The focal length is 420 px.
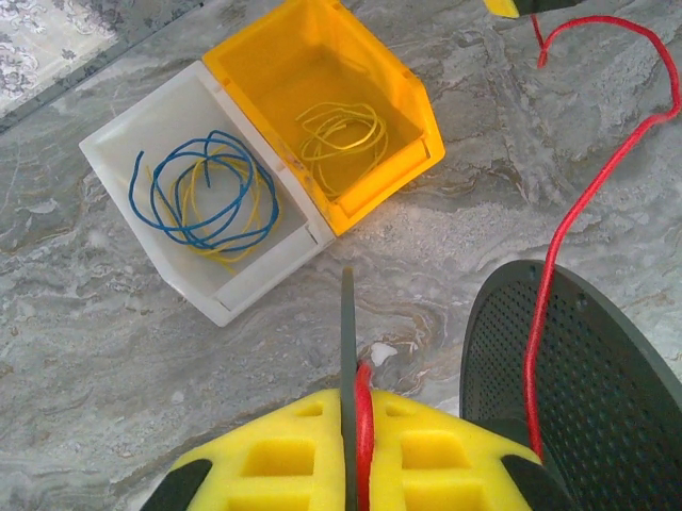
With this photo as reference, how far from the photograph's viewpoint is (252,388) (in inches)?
14.02

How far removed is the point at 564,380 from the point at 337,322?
0.246m

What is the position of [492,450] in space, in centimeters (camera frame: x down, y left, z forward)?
(3.0, -2.3, 6.4)

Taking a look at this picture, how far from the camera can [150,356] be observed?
36.9 cm

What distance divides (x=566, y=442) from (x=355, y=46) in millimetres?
334

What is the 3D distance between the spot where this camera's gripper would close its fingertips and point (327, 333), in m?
0.271

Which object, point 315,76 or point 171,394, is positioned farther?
point 315,76

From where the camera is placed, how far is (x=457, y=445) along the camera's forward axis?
0.222ft

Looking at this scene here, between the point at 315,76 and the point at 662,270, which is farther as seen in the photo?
the point at 315,76

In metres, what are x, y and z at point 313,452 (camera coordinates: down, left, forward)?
(0.033, 0.005, 0.069)

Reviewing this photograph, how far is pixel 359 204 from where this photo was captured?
0.349 m

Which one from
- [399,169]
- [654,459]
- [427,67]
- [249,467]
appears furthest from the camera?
[427,67]

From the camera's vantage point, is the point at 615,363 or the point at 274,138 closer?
the point at 615,363

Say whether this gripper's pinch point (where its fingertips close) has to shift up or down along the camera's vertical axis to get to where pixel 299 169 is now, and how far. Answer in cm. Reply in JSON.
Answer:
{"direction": "up", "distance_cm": 9.9}

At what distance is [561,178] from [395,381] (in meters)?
0.235

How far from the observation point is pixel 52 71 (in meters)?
0.438

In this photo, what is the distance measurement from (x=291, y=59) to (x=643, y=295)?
0.378 metres

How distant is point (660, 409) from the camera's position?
0.305 feet

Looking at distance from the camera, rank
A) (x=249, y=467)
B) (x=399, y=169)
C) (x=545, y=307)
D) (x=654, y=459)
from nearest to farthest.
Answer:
(x=249, y=467) → (x=654, y=459) → (x=545, y=307) → (x=399, y=169)

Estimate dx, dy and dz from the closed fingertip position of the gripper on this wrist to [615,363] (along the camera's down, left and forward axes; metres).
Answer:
(-0.007, -0.069, 0.015)

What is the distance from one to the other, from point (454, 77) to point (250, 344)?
32.0cm

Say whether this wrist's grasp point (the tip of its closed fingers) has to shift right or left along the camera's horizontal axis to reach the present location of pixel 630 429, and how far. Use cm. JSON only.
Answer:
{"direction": "right", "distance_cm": 6.9}

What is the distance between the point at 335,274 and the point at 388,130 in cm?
14.4

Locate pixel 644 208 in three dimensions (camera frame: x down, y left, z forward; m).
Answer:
(-0.042, -0.263, 0.365)

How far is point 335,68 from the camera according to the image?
412 mm

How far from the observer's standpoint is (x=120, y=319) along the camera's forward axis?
379 millimetres

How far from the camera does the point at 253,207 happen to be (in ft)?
1.229
